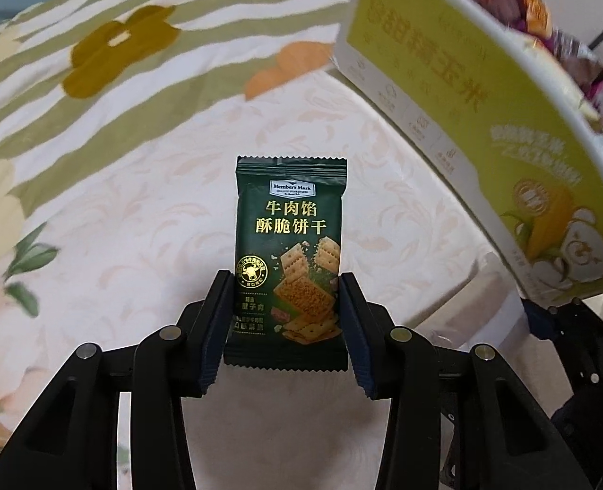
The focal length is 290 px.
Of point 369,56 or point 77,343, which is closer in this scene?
point 77,343

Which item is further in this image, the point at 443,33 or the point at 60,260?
the point at 60,260

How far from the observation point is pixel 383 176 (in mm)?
199

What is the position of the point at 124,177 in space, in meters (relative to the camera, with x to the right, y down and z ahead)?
(-0.123, -0.043, 0.172)

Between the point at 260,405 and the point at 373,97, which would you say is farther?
the point at 373,97

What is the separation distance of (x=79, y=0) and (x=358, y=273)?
0.894 metres

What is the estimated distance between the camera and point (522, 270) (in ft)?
0.611

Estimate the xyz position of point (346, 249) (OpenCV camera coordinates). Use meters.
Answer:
(0.028, 0.003, 0.179)

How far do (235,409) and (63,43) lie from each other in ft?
2.387

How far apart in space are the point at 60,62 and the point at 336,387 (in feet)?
2.289

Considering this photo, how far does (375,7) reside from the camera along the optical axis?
0.140 meters

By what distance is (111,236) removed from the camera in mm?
153

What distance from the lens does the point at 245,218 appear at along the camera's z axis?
0.381 feet

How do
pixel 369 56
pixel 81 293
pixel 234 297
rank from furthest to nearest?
1. pixel 369 56
2. pixel 81 293
3. pixel 234 297

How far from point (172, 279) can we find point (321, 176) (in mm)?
101

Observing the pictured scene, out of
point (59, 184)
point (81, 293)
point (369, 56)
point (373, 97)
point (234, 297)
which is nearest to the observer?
point (234, 297)

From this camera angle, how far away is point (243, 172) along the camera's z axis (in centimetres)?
12.3

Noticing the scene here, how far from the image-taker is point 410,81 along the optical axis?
0.168 m

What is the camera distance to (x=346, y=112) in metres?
0.211

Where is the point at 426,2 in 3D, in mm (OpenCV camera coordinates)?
(75, -134, 111)

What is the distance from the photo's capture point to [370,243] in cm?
18.3

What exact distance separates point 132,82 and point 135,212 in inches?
13.91

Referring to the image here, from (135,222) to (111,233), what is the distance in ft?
0.059
